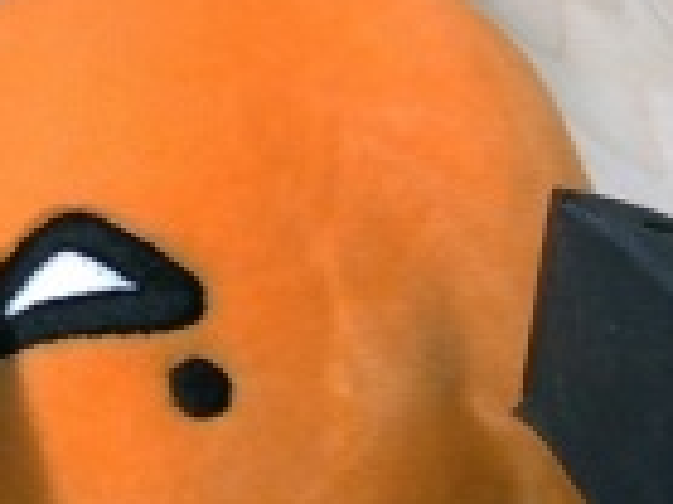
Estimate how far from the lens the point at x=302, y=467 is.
It's roughly 10.3cm from the lens.

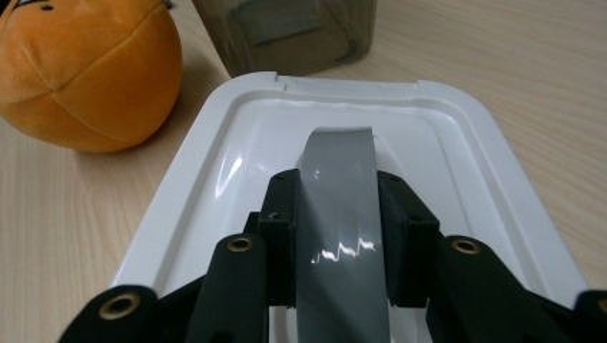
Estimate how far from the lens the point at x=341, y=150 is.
It's roughly 10.0cm from the lens.

